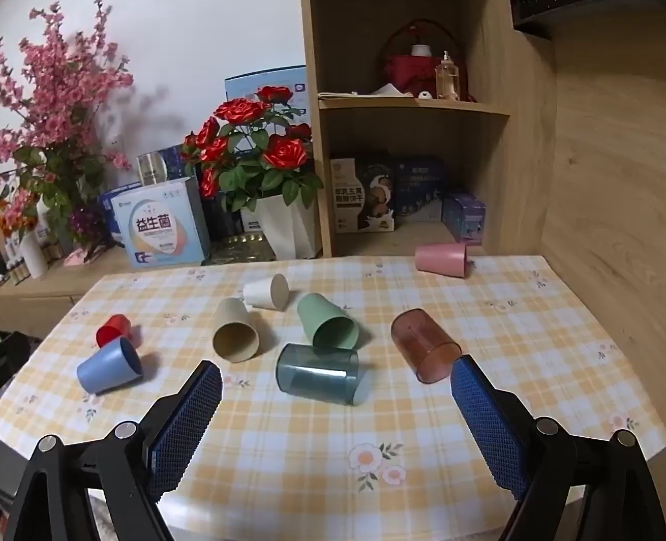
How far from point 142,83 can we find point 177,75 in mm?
155

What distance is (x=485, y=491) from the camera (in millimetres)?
242

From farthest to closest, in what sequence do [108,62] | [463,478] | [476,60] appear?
[108,62] → [476,60] → [463,478]

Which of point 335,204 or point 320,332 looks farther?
point 335,204

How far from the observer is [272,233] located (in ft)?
2.392

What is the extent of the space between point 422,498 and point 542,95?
76.1 centimetres

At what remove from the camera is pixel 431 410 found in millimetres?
352

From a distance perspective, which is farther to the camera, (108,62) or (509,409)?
(108,62)

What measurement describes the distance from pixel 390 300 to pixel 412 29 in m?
0.716

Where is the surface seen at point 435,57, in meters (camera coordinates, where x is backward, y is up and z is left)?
(-0.650, 0.558, -0.266)

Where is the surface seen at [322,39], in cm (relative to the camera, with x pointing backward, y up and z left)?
(-73.9, 67.7, 3.1)

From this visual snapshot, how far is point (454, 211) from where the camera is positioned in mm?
822

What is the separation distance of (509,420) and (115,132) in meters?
1.349

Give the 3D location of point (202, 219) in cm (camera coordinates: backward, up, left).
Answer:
(-83.6, 14.6, 37.1)

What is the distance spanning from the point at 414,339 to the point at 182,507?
355 mm

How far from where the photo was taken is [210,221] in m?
0.908

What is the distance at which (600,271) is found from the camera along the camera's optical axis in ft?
1.458

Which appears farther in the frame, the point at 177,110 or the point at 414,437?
the point at 177,110

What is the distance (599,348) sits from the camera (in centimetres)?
38.5

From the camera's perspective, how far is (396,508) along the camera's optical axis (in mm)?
245

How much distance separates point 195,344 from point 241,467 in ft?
0.834

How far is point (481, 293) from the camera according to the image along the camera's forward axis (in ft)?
1.851

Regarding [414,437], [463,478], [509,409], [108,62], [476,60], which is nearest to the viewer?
[509,409]
